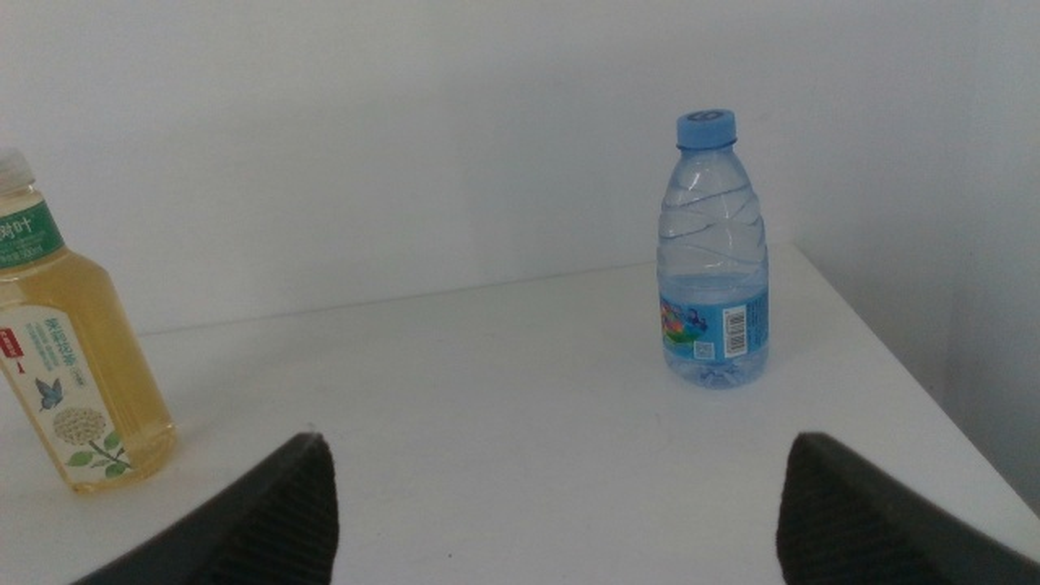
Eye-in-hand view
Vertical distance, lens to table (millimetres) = 265
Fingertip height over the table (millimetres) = 186
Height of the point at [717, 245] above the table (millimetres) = 99
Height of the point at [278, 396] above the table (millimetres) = 0
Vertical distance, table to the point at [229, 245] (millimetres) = 62
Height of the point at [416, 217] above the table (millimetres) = 67
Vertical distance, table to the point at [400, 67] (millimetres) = 190
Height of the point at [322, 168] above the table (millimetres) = 119
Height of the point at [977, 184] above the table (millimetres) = 44
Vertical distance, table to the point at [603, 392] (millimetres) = 0
